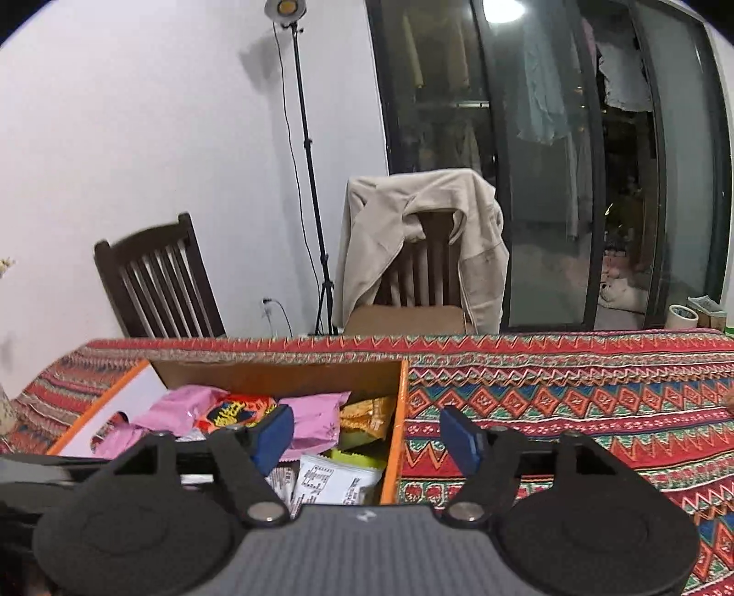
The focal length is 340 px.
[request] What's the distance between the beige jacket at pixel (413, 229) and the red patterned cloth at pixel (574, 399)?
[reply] about 0.818 m
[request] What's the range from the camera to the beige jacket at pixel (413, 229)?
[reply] about 1.026 m
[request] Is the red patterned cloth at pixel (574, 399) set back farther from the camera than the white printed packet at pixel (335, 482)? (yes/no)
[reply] yes
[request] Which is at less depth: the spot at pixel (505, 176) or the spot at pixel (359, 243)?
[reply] the spot at pixel (359, 243)
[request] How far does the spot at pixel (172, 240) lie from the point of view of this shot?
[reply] about 0.915 m
